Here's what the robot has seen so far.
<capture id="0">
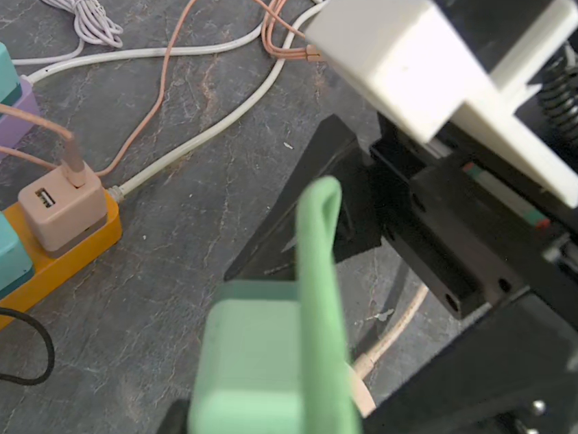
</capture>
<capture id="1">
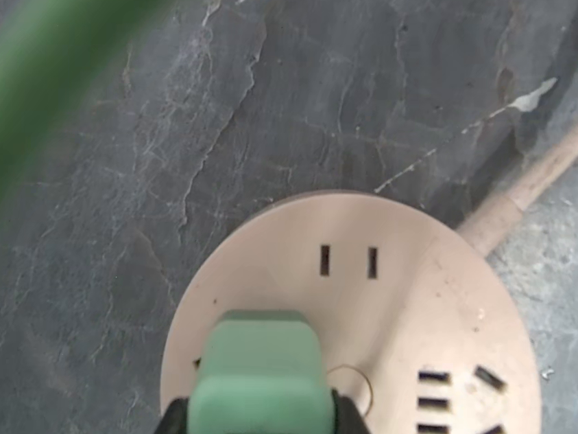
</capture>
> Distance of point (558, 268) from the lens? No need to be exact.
16 cm.
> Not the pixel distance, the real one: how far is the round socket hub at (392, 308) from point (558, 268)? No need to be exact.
6 cm.
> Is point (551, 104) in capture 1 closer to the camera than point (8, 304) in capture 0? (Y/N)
Y.
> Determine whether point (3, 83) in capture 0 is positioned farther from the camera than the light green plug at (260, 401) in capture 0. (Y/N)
Y.
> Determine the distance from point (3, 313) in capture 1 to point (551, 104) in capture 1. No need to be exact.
19 cm.
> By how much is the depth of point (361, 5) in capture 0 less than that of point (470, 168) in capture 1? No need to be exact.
6 cm.
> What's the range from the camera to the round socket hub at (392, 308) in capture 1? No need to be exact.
13 cm.
